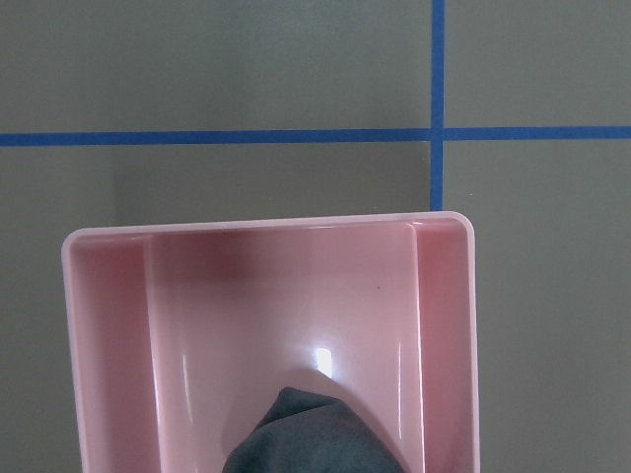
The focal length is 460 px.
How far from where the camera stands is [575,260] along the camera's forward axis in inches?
14.82

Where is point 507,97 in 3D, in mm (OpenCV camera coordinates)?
(153, -111, 365)

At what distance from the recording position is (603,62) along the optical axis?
0.364m

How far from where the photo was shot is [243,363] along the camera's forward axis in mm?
377

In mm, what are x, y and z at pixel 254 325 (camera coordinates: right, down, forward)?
(-51, 75, 375)

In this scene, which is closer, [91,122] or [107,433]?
[107,433]

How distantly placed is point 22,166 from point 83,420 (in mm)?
214

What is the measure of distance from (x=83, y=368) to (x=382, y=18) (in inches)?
12.97

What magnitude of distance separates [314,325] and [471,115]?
213 mm

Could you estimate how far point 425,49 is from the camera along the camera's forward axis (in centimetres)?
36.2

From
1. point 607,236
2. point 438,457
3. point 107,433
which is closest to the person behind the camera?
point 107,433

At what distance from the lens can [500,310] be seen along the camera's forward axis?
379 mm

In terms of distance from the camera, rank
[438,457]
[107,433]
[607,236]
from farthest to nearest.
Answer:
[607,236] > [438,457] > [107,433]

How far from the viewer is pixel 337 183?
1.213ft

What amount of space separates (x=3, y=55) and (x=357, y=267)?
1.081ft

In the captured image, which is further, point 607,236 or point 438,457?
point 607,236

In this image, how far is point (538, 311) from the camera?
1.245 feet

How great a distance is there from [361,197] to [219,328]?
0.159 meters

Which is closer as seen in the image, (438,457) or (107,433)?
(107,433)

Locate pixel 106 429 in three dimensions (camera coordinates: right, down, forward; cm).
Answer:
(-13.9, 12.9, 30.1)

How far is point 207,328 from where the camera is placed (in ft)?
1.230

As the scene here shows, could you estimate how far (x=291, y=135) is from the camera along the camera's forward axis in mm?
367

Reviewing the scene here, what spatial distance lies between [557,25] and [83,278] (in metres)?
0.396
